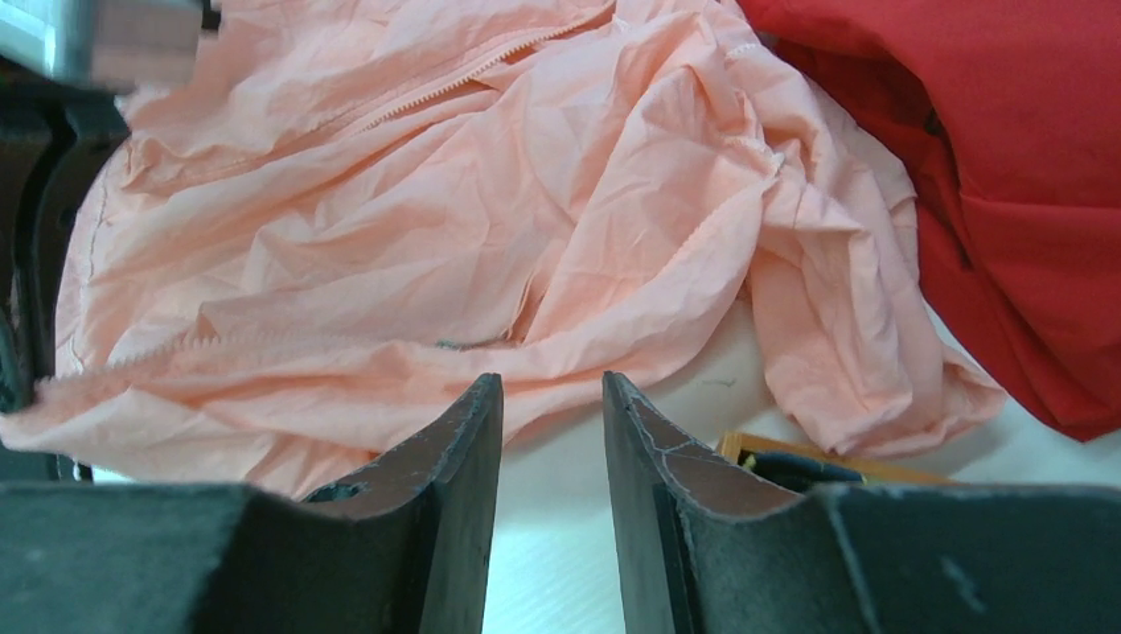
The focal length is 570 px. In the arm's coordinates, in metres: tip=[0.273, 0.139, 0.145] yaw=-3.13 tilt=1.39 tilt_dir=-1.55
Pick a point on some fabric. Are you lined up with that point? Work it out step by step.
Fabric: at (974, 82)
Spot straight below the gripper: (576, 494)
Offset right in the image ≈ 0.159 m
Offset up in the image ≈ 0.125 m
Image right, in the arm's axes = (cos(yaw), sin(yaw)) = (cos(-3.13), sin(-3.13)) = (-1.000, -0.012)
Image up, in the arm's axes = (-sin(yaw), cos(yaw)) = (0.012, -1.000)
Move = offset right · image right + offset up · image up = 0.159 · (-1.000, -0.012) + 0.125 · (0.012, -1.000) = (-0.158, -0.127) m
Goal = tip + move = (0.273, 0.139) + (-0.158, -0.127) = (0.115, 0.012) m
Distance to move = √((-0.158)² + (-0.127)²) = 0.203 m
Lined up (within 0.02 m)? 0.203 ≥ 0.02, so no
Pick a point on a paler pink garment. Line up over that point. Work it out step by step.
Paler pink garment: at (446, 192)
Spot straight below the gripper: (576, 494)
Offset right in the image ≈ -0.071 m
Offset up in the image ≈ 0.166 m
Image right, in the arm's axes = (cos(yaw), sin(yaw)) = (cos(-3.13), sin(-3.13)) = (-1.000, -0.012)
Image up, in the arm's axes = (-sin(yaw), cos(yaw)) = (0.012, -1.000)
Move = offset right · image right + offset up · image up = -0.071 · (-1.000, -0.012) + 0.166 · (0.012, -1.000) = (0.073, -0.165) m
Goal = tip + move = (0.273, 0.139) + (0.073, -0.165) = (0.346, -0.026) m
Distance to move = √(0.073² + (-0.165)²) = 0.180 m
Lined up to begin with (within 0.02 m)? 0.180 ≥ 0.02, so no
